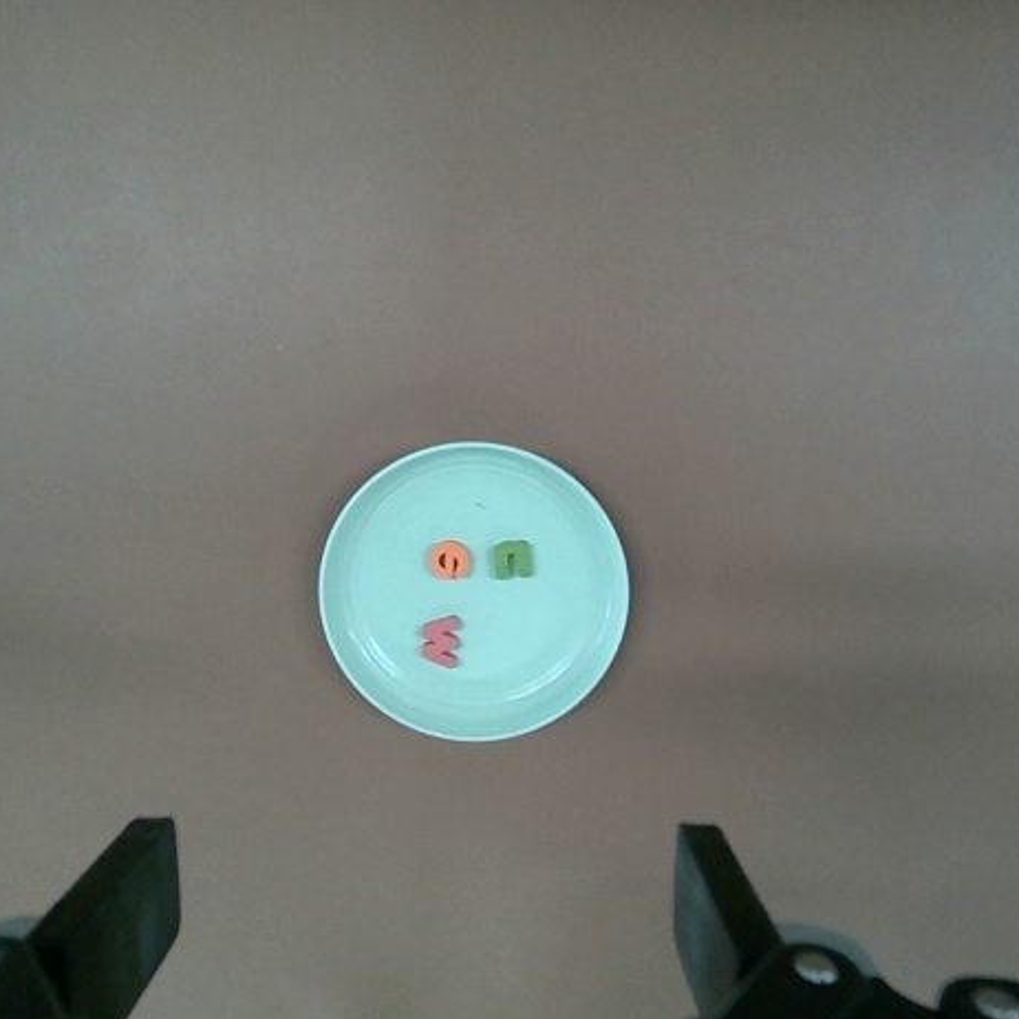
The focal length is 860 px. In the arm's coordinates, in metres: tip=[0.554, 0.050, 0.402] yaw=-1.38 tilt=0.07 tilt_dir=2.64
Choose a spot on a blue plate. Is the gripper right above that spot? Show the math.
Blue plate: at (541, 601)
Going straight down, the gripper lands at: (494, 521)
Offset right in the picture: about 0.030 m
Offset up in the picture: about -0.054 m
Picture right, in the arm's axes = (cos(yaw), sin(yaw)) = (cos(-1.38), sin(-1.38)) = (0.190, -0.982)
Picture up, in the arm's axes = (-sin(yaw), cos(yaw)) = (0.982, 0.190)
Move = offset right * picture right + offset up * picture up = 0.030 * (0.190, -0.982) + (-0.054) * (0.982, 0.190) = (-0.047, -0.040) m
Target = tip + move = (0.554, 0.050) + (-0.047, -0.040) = (0.507, 0.010) m
Length of the move = sqrt((-0.047)^2 + (-0.040)^2) = 0.062 m
Lined up (within 0.02 m)? 0.062 >= 0.02, so no
